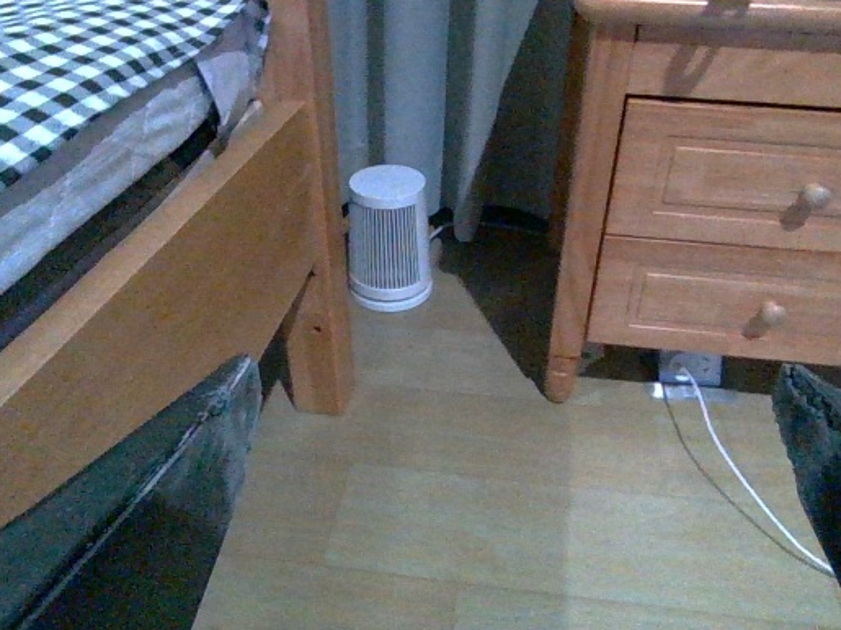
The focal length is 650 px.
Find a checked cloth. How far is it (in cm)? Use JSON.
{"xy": [36, 54], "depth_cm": 34.5}
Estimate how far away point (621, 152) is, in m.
0.611
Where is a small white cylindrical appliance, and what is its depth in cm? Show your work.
Position in the image: (391, 279)
Edges: (385, 165), (392, 310)
Apparent size = √((392 - 385)² + (310 - 165)²) = 145 px
Real size ≈ 21.4 cm
Depth = focal length · real size / apparent size = 650 · 21.4 / 145 = 95.9 cm
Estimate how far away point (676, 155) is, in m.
0.605
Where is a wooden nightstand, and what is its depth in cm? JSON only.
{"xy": [769, 172], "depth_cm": 59.9}
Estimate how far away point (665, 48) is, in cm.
55.4
